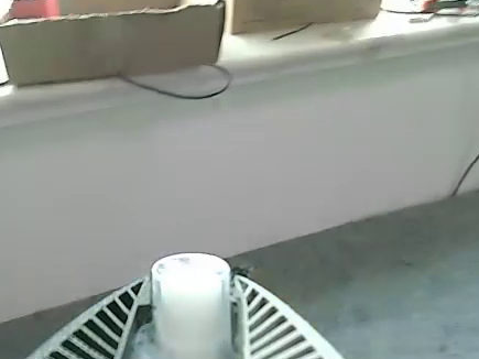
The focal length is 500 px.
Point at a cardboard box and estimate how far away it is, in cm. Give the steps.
Location: (135, 28)
Edges: (0, 45), (223, 16)
Size in the image = √((223 - 0)² + (45 - 16)²) = 225 px
Real size ≈ 18.1 cm
Distance from the camera = focal length × real size / size in the image = 500 × 18.1 / 225 = 40.2 cm
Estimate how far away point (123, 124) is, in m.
0.495
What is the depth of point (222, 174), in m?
0.574
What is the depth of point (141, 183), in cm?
54.0
